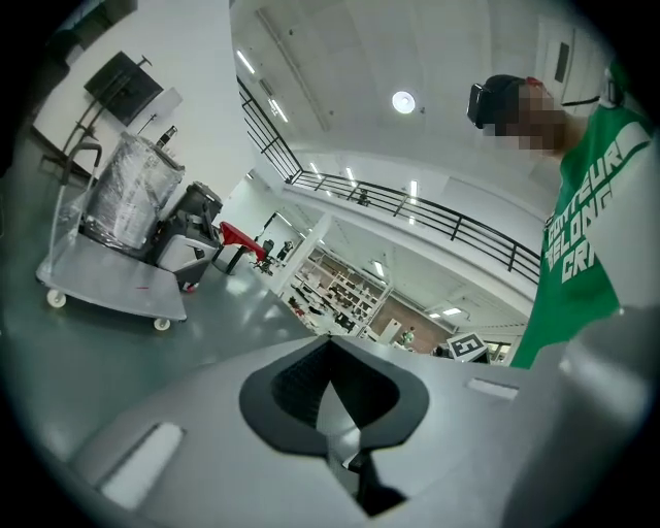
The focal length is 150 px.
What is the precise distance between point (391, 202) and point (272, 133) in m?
4.19

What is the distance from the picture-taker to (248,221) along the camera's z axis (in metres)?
5.60

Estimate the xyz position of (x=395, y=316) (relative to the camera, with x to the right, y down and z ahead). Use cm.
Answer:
(295.2, 243.2, 643.3)

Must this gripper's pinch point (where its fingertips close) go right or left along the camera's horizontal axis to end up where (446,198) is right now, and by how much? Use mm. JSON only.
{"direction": "right", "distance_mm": 2732}

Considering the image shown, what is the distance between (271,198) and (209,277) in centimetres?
485.1

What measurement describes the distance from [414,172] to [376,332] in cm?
665.7

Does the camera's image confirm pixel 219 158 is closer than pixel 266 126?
Yes

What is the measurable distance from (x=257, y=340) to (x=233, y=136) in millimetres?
3244

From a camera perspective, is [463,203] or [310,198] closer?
[463,203]

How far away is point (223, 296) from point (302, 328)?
5.250 feet

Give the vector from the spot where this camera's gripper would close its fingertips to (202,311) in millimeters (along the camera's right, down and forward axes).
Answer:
(-1314, 471, 1211)

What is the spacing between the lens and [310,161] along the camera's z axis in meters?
7.57

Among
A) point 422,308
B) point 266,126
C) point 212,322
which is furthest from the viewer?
point 422,308

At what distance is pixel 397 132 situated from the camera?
12.225 feet

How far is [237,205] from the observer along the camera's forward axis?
4.96 meters

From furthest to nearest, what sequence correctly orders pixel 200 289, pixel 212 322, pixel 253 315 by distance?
pixel 253 315 > pixel 200 289 > pixel 212 322

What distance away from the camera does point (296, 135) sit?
634.4 centimetres

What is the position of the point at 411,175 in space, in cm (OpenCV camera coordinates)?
(301.5, -311.6, 488.6)

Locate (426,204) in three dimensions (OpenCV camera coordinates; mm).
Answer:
(2192, -1279, 3080)

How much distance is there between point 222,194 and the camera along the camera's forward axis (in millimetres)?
2448

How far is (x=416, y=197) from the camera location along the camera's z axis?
3102 mm

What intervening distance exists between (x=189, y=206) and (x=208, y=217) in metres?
0.75

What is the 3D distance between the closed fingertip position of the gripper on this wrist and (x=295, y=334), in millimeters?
2679

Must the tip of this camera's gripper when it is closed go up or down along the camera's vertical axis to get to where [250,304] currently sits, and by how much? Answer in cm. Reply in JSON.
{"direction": "down", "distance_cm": 64.3}

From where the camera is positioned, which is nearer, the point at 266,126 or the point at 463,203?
the point at 463,203

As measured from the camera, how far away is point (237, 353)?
120.9cm

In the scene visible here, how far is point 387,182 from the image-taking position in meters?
5.89
